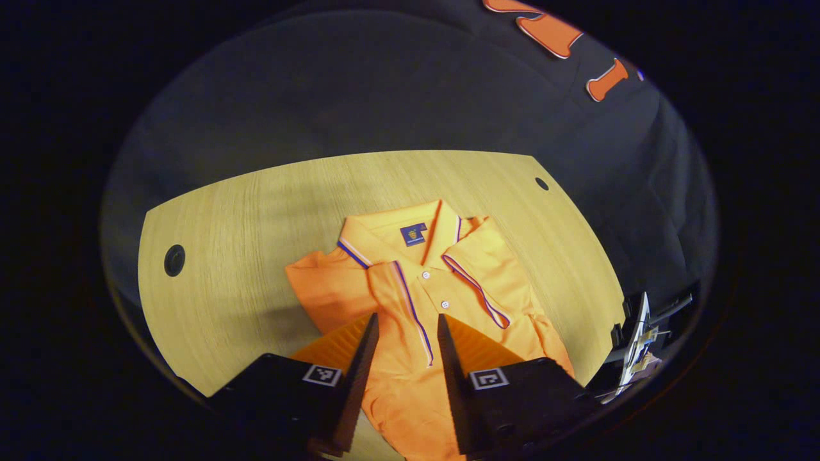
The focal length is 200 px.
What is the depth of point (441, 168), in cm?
39.4
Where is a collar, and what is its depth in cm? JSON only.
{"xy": [366, 247], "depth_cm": 25.6}
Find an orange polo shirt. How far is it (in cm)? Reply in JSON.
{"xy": [423, 263], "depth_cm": 27.0}
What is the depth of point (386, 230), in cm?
28.3
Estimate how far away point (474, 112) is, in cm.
31.9
